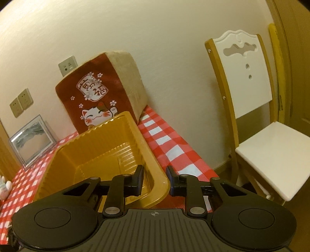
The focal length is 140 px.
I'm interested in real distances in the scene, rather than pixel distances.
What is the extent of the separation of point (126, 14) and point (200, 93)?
0.56 meters

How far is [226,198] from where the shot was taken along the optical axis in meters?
0.06

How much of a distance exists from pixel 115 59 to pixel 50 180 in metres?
0.31

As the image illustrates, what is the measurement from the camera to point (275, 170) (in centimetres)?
41.5

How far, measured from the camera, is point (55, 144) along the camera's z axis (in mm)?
558

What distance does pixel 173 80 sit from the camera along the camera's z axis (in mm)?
666

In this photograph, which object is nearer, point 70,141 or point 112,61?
point 70,141

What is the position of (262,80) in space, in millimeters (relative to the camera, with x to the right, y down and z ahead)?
(541, -273, 547)

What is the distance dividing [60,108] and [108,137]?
0.45m

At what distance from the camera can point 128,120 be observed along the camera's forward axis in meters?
0.28

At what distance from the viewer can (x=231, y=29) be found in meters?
0.61

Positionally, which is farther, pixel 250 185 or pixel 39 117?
pixel 250 185

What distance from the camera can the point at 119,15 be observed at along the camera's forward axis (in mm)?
474

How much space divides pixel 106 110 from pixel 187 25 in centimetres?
59.3

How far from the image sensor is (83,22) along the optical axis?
44.4cm

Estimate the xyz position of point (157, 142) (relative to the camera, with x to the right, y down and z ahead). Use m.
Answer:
(0.004, 0.017, 0.288)

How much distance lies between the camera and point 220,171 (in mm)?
1001

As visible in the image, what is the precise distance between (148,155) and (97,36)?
0.63m

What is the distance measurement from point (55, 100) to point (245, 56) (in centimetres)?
90.7

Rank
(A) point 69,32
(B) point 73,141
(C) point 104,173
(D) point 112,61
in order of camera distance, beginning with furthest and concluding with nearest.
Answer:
(A) point 69,32 → (D) point 112,61 → (B) point 73,141 → (C) point 104,173

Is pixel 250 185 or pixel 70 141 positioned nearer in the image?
pixel 70 141

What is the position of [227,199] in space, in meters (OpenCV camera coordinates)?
(0.037, 0.033, 0.061)

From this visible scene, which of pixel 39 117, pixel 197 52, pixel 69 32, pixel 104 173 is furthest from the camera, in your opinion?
pixel 197 52
